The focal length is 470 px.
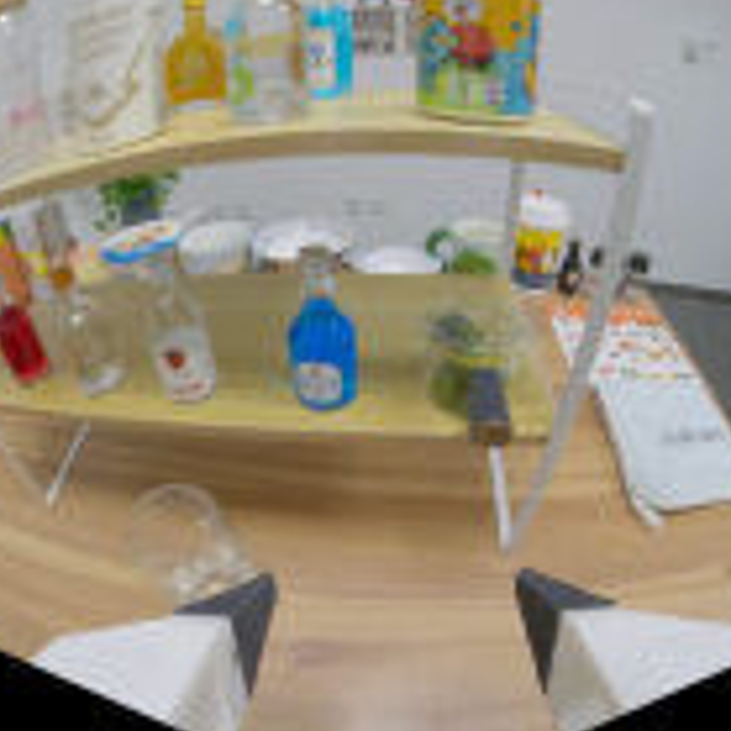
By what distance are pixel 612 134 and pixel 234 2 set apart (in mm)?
1778

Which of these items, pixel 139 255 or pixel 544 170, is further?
pixel 544 170

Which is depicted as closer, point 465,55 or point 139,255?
point 465,55

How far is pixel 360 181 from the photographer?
1960mm

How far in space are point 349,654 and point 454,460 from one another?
0.220m

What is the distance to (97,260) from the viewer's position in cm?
66.5

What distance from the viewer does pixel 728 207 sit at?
1774 millimetres

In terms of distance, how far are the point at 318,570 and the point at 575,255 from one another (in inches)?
22.74

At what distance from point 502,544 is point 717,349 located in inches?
83.90

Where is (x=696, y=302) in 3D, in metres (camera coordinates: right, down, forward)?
(1.877, -0.357, 2.100)

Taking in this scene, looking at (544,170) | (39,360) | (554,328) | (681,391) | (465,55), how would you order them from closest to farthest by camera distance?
1. (465,55)
2. (39,360)
3. (681,391)
4. (554,328)
5. (544,170)

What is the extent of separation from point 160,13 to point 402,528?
0.420 metres

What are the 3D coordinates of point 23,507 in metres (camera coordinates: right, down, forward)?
(-0.387, 0.160, 0.390)

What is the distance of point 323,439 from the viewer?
27.5 cm

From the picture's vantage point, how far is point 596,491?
0.404 meters

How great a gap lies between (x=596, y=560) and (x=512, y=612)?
95 mm

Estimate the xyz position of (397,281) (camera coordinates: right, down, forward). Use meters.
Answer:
(0.028, -0.076, 0.410)

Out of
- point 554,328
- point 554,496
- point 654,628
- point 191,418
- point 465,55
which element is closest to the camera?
point 654,628

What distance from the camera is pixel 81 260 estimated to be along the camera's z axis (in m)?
0.673

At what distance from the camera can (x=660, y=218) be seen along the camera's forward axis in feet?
6.214

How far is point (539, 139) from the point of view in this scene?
158 millimetres

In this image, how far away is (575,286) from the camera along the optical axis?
67.8 cm

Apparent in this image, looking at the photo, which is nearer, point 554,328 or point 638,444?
point 638,444
